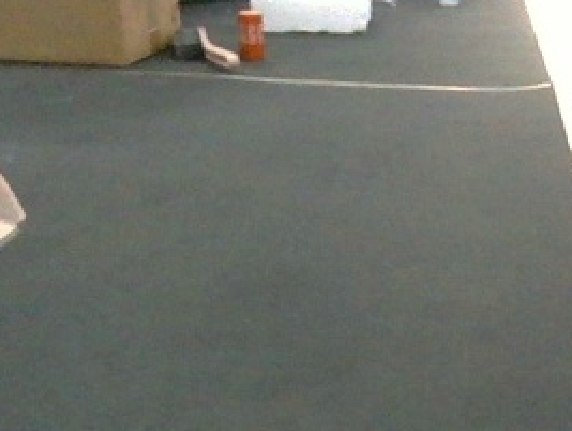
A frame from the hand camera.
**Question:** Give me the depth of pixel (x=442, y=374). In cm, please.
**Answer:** 55.5 centimetres

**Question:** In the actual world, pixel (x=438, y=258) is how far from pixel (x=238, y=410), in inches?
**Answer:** 11.7 inches

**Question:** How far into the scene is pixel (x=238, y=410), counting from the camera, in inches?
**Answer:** 20.7 inches

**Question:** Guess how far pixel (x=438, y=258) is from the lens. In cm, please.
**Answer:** 75.8 centimetres

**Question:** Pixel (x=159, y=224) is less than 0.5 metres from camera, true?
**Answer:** no

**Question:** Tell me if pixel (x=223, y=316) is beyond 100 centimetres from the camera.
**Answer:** no

